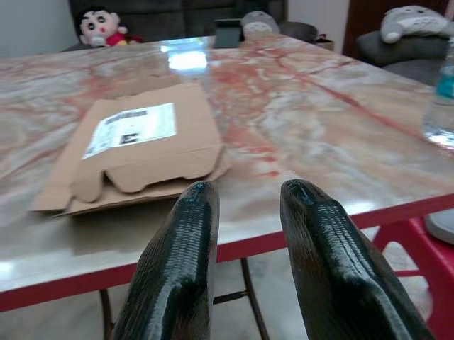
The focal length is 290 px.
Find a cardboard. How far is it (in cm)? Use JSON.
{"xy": [154, 169], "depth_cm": 25.2}
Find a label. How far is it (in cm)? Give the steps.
Location: (139, 125)
Opposite edges: (91, 138), (174, 116)
Apparent size = sqrt((174 - 91)**2 + (138 - 116)**2) = 86 px
Physical size ~ 9.9 cm
Depth = focal length * physical size / apparent size = 290 * 9.9 / 86 = 33.4 cm
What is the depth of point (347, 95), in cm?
42.4
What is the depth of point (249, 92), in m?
0.462
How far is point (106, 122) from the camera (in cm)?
36.7
